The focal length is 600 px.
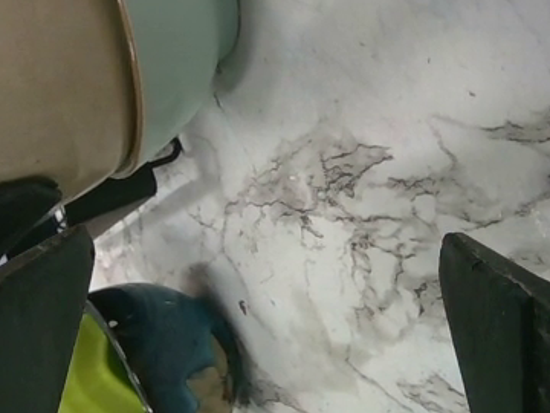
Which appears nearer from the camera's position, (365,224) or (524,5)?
(524,5)

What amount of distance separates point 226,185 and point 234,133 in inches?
1.41

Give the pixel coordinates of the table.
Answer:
(526, 25)

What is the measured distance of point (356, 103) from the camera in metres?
0.20

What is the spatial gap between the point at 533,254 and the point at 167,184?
25.0 centimetres

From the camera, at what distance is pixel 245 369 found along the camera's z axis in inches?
14.61

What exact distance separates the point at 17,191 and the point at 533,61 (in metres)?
0.15

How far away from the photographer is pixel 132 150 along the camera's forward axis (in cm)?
20.8

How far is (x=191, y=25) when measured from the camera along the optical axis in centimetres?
20.6

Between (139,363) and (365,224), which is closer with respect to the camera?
(365,224)

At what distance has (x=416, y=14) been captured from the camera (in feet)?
0.55

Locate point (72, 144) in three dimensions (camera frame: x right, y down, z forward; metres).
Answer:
(-0.063, -0.019, 0.185)

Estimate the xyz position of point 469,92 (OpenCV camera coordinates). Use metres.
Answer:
(0.053, -0.031, 0.162)

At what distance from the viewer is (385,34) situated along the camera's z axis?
17.9 centimetres

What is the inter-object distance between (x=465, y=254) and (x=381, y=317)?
11.3 cm

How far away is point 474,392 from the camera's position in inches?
4.88

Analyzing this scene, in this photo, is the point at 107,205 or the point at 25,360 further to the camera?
the point at 107,205

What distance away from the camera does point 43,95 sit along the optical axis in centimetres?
17.3
